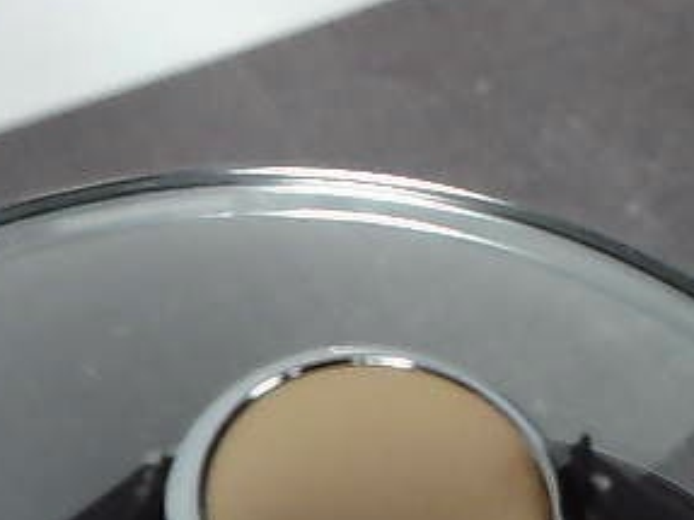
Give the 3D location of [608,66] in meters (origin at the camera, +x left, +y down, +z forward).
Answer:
(-0.185, -0.137, 0.775)

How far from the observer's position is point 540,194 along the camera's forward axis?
0.69m

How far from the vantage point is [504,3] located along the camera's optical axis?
2.755 feet

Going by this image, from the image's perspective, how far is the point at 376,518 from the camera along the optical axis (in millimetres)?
108

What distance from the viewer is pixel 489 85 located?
2.517ft

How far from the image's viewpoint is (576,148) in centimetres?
71.5

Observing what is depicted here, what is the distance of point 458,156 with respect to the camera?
0.72m

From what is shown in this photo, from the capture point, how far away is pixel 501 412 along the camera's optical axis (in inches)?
4.66

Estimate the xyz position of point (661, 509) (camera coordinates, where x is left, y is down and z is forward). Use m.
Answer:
(-0.032, 0.025, 0.111)

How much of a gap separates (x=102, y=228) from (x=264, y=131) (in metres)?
0.53

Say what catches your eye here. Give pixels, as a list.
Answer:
- glass lid [15, 385]

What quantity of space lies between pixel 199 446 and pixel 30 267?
11.4 centimetres

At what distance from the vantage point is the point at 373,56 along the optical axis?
31.57 inches

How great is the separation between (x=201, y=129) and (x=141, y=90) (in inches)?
2.62
